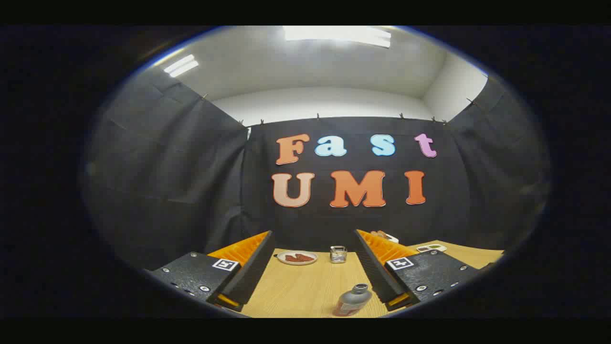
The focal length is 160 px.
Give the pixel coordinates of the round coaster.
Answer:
(297, 258)

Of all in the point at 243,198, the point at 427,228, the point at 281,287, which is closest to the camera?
the point at 281,287

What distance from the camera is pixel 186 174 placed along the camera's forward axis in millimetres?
748

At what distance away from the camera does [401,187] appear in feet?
2.99

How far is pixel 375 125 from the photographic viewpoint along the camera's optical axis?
42.17 inches

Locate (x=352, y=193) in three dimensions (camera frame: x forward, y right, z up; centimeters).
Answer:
(96.9, 27.9, -11.2)

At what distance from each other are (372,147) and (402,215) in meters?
0.57

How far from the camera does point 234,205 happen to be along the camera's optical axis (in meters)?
1.07

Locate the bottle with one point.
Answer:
[352, 300]

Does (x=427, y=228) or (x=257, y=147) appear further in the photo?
(x=257, y=147)

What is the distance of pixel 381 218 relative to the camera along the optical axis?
889 millimetres

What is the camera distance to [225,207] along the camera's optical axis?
101.1 centimetres

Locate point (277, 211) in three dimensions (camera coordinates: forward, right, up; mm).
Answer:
(1041, -216, -261)

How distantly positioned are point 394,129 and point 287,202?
1017mm

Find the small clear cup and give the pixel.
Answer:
(338, 254)

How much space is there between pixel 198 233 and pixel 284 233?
0.61 meters

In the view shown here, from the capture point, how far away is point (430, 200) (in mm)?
840

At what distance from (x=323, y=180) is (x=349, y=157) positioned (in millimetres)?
257

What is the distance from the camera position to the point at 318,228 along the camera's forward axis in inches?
37.59
